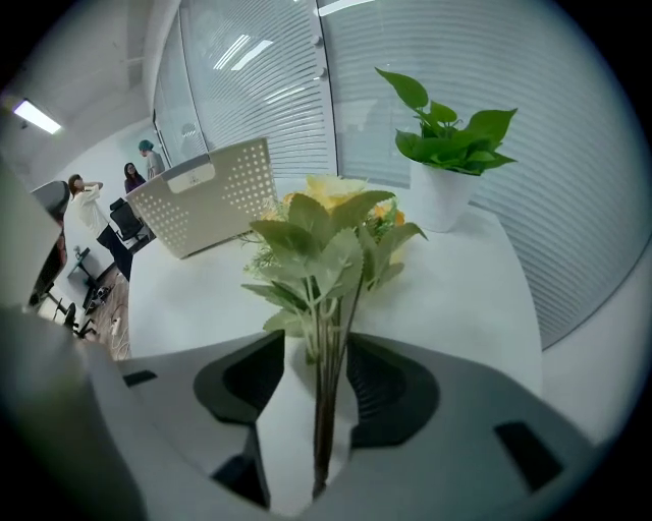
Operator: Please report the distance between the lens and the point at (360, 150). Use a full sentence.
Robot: The camera sees the point at (360, 150) at a depth of 387 mm.
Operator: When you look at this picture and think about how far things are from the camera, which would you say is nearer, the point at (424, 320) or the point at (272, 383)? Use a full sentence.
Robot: Between the point at (424, 320) and the point at (272, 383), the lens is nearest to the point at (272, 383).
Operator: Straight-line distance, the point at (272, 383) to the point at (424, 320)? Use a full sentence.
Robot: The straight-line distance between the point at (272, 383) and the point at (424, 320) is 133 mm.
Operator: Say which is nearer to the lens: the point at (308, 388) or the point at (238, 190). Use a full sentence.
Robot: Checking the point at (308, 388) against the point at (238, 190), the one with less depth is the point at (308, 388).
